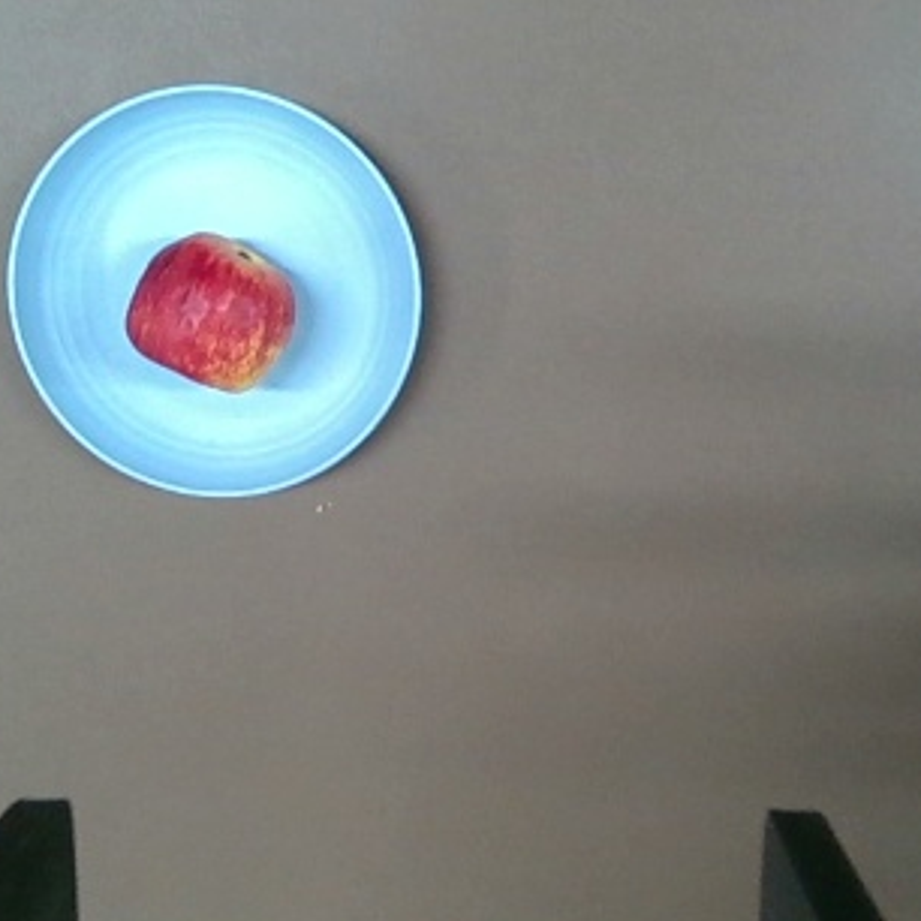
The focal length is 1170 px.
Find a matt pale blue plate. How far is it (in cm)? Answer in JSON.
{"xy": [344, 215], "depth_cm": 57.0}
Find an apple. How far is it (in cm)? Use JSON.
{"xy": [212, 311], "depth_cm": 51.6}
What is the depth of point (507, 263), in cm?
58.7
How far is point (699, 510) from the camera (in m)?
0.61
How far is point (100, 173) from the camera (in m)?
0.56
